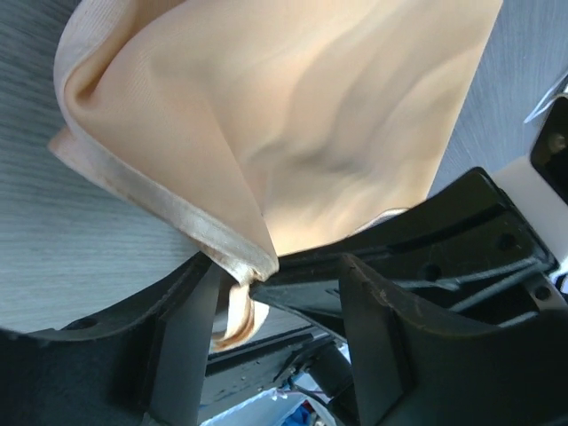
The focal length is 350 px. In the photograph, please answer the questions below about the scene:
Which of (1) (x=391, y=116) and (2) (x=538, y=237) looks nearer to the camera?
(2) (x=538, y=237)

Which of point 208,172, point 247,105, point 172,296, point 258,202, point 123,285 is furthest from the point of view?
point 258,202

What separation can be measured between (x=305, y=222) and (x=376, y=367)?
16.4cm

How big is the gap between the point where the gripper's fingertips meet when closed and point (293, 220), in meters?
0.088

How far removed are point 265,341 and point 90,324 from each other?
34.8 cm

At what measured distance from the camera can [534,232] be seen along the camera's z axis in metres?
0.151

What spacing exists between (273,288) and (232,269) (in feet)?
0.084

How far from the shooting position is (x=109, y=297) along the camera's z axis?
174 millimetres

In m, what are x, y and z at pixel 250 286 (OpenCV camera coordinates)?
(-0.016, 0.033, 0.160)

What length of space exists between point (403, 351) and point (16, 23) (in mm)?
118

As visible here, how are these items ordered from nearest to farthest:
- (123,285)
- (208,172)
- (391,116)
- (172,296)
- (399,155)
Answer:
(172,296) → (208,172) → (123,285) → (391,116) → (399,155)

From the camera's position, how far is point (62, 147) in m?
0.105

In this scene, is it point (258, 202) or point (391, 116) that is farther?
point (391, 116)

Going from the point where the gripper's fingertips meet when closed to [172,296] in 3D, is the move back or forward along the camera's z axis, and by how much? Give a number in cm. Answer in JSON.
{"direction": "back", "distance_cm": 5.6}

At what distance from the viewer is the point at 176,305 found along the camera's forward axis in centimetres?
8.8

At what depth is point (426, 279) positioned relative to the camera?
0.153m

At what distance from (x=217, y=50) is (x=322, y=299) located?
0.117 meters

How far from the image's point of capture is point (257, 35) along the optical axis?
0.119 meters

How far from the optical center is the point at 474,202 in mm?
160

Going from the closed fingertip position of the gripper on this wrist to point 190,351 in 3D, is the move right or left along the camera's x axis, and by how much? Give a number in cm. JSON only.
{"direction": "left", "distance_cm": 2.4}

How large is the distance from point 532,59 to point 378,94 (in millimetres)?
259

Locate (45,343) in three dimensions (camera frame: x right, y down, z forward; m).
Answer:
(-0.030, 0.016, 0.043)

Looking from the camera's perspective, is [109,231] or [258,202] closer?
[109,231]

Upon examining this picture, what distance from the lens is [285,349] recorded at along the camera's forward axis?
0.437m

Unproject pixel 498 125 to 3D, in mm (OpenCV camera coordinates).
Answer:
(258, -108, 416)

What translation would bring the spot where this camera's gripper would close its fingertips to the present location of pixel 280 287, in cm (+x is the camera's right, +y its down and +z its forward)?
(0.2, 1.5, 0.9)

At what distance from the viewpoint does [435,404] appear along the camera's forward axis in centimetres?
6.1
